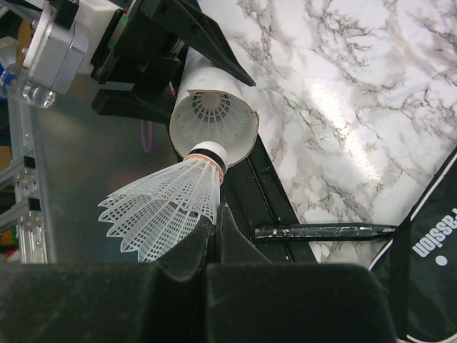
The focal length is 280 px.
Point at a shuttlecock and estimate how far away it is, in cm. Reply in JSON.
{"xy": [211, 111], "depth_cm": 23.1}
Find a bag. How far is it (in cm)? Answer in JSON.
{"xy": [415, 267], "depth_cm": 32.3}
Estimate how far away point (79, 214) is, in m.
0.613
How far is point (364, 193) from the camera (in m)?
0.398
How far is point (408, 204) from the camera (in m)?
0.374
